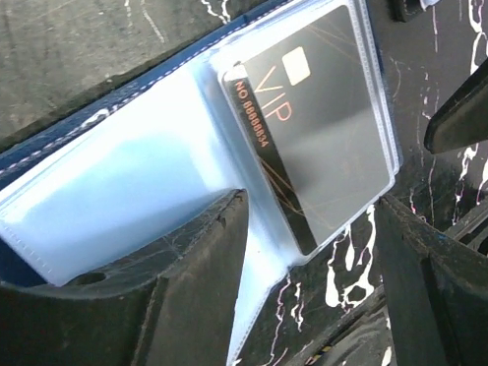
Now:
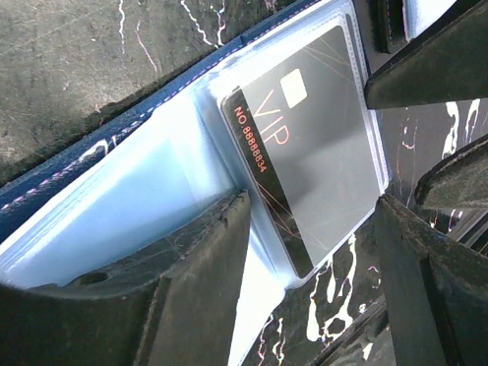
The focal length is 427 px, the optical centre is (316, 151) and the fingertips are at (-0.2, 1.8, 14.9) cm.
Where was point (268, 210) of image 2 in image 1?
[270, 185]
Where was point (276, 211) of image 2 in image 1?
[278, 186]
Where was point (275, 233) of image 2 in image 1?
[278, 209]
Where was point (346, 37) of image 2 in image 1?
[352, 17]
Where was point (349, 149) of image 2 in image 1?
[356, 129]
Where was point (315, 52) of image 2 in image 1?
[319, 31]
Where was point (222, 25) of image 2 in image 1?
out of view
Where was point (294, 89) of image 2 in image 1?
[297, 66]
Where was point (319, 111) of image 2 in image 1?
[323, 89]
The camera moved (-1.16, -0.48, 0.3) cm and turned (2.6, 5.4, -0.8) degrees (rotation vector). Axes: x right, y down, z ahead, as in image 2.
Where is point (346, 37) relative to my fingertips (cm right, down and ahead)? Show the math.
Same point in image 1: (352, 17)
Lens distortion: small
Corrected for the turn = (352, 17) rotated by (-2.6, -5.4, 0.8) degrees = (313, 39)
Shift in x = 313 - 346 = -33 px
Pixels from centre = 313 - 316 = -3 px
Depth = (focal length · move right - pixels from centre · move ahead) / shift = (427 · (-1.16) - (-3) · 0.3) / (-33) = (-495.32 - (-0.9)) / (-33) = -494.42 / (-33) = 15.0 cm
Right of the camera = (x - centre x) · depth / focal length = (346 - 316) · 15.0 / 427 = 1.1 cm
Down from the camera = (y - centre y) · depth / focal length = (37 - 151) · 15.0 / 427 = -4.0 cm
From the fingertips = (right, down, depth) - fingertips = (1.1, -4.0, 15.0) - (-0.2, 1.8, 14.9) = (1.3, -5.8, 0.1) cm
Would closing now pinch that exact spot? no
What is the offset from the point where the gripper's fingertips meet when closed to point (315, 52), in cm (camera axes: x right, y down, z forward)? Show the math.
Same point in image 1: (319, 31)
Lens distortion: small
Corrected for the turn = (319, 31) rotated by (-2.6, -5.4, 0.8) degrees = (280, 51)
Shift in x = 280 - 315 = -35 px
Pixels from centre = 280 - 316 = -36 px
Depth = (focal length · move right - pixels from centre · move ahead) / shift = (427 · (-1.16) - (-36) · 0.3) / (-35) = (-495.32 - (-10.8)) / (-35) = -484.52 / (-35) = 13.8 cm
Right of the camera = (x - centre x) · depth / focal length = (315 - 316) · 13.8 / 427 = 0.0 cm
Down from the camera = (y - centre y) · depth / focal length = (52 - 151) · 13.8 / 427 = -3.2 cm
From the fingertips = (right, down, depth) - fingertips = (0.0, -3.2, 13.8) - (-0.2, 1.8, 14.9) = (0.2, -5.0, -1.1) cm
Would closing now pinch that exact spot? no
